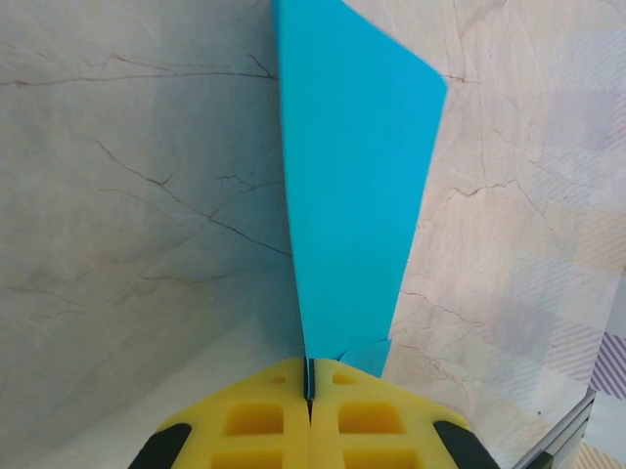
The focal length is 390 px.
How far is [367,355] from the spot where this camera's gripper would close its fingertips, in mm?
69

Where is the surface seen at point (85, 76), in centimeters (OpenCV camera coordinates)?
(-4.3, -3.1, 7.3)

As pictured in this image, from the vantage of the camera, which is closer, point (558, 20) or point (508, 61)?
point (508, 61)

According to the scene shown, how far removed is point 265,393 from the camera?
2.87 inches

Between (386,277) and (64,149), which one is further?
(386,277)

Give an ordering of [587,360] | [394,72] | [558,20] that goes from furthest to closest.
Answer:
[587,360], [558,20], [394,72]

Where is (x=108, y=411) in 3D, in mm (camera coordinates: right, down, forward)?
(-48, 42, 91)

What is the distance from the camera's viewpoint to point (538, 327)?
304mm

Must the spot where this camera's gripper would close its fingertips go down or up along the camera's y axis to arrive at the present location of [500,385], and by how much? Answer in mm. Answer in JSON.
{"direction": "down", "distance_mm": 74}

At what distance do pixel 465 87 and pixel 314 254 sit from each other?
0.10 meters

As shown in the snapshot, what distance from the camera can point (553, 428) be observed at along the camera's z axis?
43.1 centimetres

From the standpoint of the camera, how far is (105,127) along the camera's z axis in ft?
0.25

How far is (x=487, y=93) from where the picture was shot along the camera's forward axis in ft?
0.56

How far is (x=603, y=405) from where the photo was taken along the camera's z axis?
1.848 ft

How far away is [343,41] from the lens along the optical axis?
0.11m

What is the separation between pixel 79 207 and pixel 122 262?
0.01 meters

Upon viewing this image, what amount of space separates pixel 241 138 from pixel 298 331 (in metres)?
0.07

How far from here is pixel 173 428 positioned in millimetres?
62

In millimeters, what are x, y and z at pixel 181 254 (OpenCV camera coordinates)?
(-31, 5, 95)

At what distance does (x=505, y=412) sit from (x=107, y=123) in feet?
1.10

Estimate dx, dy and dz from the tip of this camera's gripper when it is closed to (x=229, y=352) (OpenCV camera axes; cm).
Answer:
(-2.3, -0.2, 1.8)

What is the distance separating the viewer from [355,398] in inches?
2.79

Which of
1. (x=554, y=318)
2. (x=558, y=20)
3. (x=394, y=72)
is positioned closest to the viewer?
(x=394, y=72)

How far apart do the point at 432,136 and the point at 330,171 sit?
5.6 cm

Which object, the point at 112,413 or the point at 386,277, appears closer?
the point at 112,413

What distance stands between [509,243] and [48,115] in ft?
0.76

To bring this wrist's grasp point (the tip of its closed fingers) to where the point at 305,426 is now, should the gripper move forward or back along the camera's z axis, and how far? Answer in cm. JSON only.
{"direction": "back", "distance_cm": 3.1}
